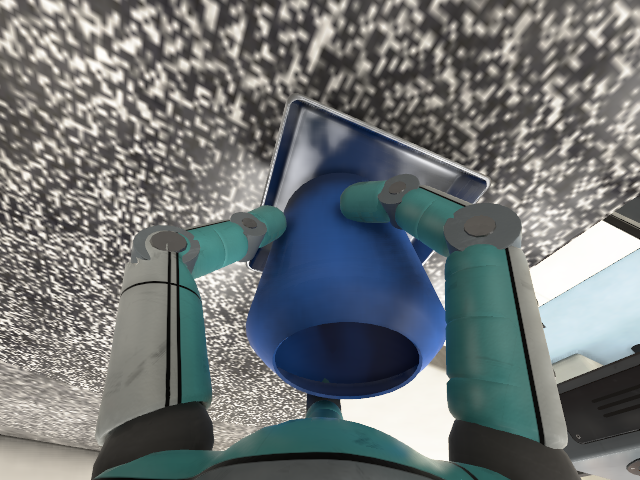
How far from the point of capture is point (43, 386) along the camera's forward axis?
1.283 feet

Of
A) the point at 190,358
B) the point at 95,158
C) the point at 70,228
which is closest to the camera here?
the point at 190,358

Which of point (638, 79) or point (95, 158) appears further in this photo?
point (95, 158)

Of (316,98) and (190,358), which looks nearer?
(190,358)

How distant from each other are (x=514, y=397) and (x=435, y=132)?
0.15 meters

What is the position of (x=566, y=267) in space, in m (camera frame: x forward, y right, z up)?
(1.347, 1.429, -0.159)

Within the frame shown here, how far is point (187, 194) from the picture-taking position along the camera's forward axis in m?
0.18

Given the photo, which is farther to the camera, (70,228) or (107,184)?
(70,228)

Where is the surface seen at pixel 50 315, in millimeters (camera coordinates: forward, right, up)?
(276, -320, -90)

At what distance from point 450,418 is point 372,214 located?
836mm

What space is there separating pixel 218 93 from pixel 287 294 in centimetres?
13.2

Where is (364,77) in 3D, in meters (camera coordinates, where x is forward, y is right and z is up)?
(0.134, 0.026, 0.094)

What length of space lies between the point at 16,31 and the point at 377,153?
21.5cm

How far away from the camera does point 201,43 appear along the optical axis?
12.8 cm

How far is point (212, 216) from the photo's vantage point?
0.19 metres

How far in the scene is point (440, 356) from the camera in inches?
21.42

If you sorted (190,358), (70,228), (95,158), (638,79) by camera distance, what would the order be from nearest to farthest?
1. (190,358)
2. (638,79)
3. (95,158)
4. (70,228)

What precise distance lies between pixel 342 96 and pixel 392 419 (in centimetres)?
83.4

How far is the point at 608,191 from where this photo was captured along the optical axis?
167 millimetres

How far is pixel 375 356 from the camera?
13.8 centimetres

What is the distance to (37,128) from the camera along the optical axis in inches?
6.15

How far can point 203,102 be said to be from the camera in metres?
0.14
